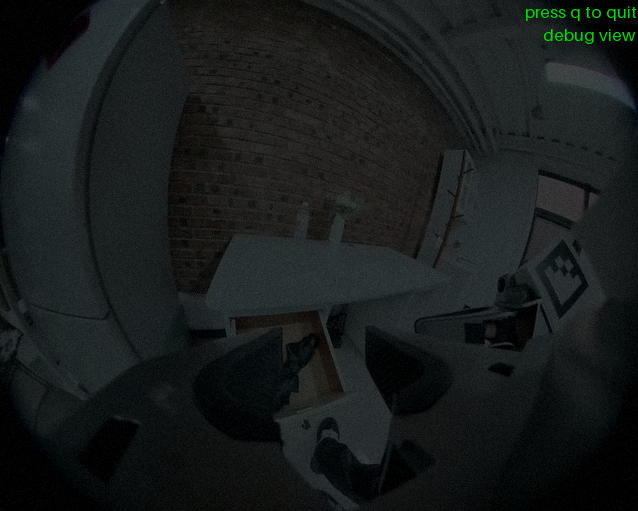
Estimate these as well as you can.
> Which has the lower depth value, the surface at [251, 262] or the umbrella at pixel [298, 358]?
the umbrella at pixel [298, 358]
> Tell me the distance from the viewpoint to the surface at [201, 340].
76.6 centimeters
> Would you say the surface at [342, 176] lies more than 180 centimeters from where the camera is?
no
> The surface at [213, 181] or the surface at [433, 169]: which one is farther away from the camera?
the surface at [433, 169]
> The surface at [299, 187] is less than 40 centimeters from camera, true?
no
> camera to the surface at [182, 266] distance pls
66.0 centimeters
